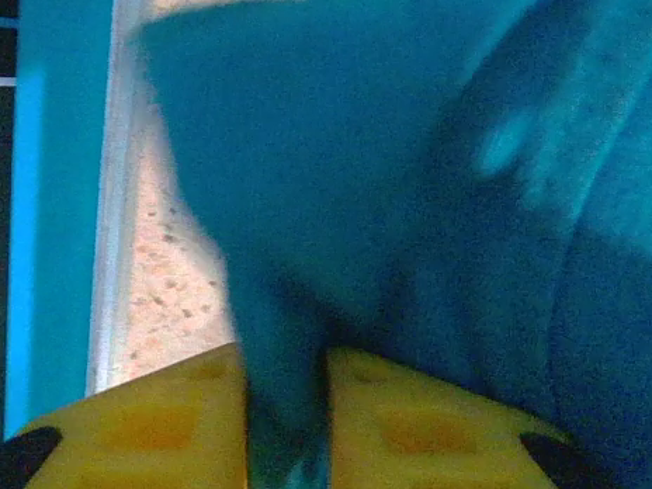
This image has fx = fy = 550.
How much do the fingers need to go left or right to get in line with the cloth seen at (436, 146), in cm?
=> Right: 2.1 cm.
